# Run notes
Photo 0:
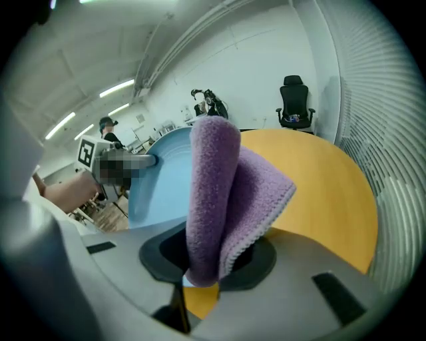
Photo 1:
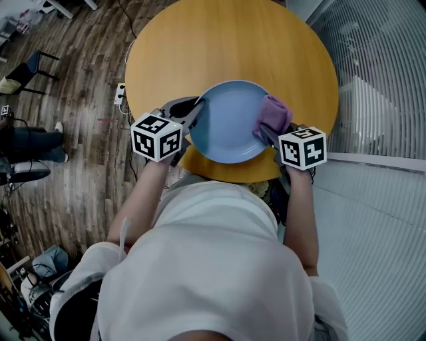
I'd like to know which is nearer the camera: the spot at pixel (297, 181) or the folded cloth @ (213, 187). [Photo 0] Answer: the folded cloth @ (213, 187)
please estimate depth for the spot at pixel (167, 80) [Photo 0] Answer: approximately 304.7 centimeters
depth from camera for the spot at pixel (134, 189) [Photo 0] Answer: approximately 21.3 centimeters
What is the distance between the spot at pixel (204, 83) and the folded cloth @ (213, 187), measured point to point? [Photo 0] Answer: approximately 337.0 centimeters
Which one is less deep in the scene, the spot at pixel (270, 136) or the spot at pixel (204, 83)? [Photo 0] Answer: the spot at pixel (270, 136)
